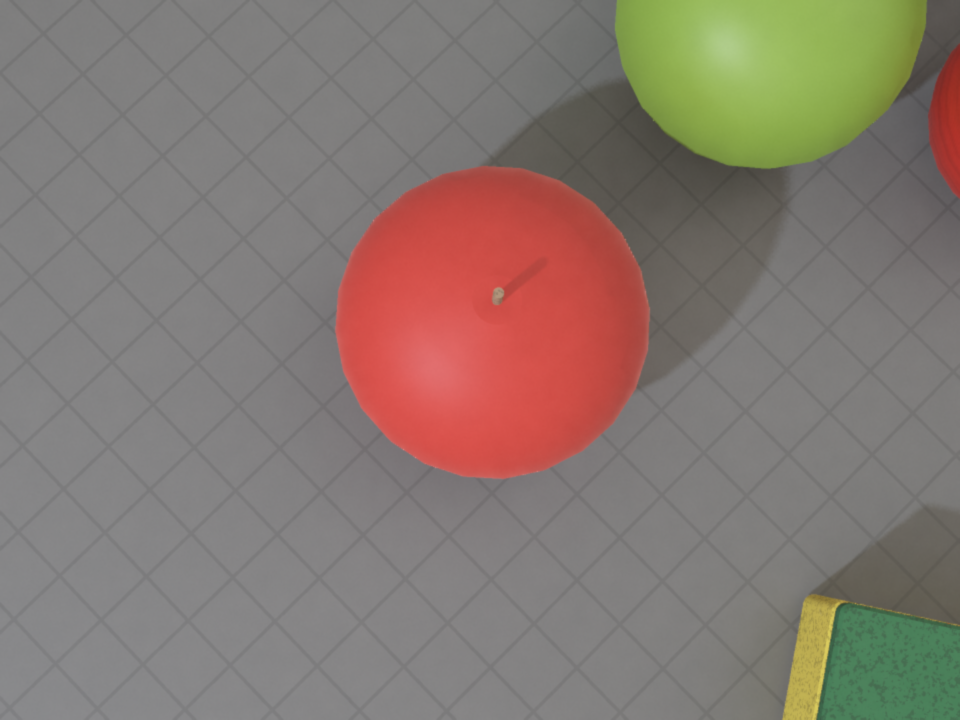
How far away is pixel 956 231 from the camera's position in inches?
15.27

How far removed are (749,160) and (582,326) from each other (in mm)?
78

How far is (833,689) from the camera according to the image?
334mm

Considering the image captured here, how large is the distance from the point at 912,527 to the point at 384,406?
0.542ft

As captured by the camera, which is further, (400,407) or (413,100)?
(413,100)

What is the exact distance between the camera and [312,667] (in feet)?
1.21

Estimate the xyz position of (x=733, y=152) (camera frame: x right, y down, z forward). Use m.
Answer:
(0.068, -0.056, 0.345)

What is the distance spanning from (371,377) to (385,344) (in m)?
0.01

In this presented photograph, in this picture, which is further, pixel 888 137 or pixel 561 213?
pixel 888 137

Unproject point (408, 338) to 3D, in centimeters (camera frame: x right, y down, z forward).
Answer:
(-1.7, -0.5, 30.9)

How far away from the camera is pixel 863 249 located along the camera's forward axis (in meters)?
0.39

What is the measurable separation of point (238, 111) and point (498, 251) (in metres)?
0.12

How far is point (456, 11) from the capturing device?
0.39m

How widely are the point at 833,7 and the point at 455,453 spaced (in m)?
0.14

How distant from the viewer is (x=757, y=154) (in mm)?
344

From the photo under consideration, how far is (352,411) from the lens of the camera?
1.241 feet

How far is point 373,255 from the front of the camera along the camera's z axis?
0.32m

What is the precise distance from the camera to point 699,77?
0.33 meters

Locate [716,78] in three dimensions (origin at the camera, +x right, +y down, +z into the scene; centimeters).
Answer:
(6.0, -7.1, 32.6)

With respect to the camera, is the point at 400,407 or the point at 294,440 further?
the point at 294,440

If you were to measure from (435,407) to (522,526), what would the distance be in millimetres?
77
